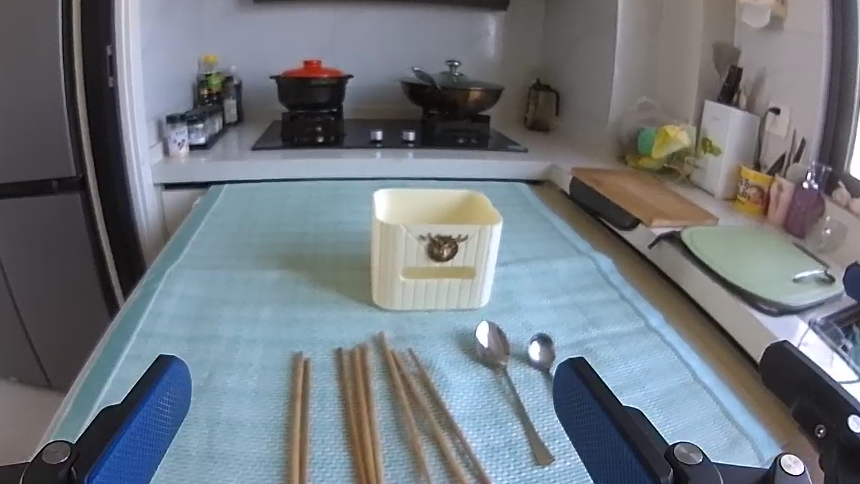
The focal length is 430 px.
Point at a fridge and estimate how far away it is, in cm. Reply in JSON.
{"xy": [40, 254], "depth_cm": 98.8}
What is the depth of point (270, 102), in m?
1.49
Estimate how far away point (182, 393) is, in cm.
10.5
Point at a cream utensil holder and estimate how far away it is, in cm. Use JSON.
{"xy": [437, 242], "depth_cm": 52.0}
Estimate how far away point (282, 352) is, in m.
0.48
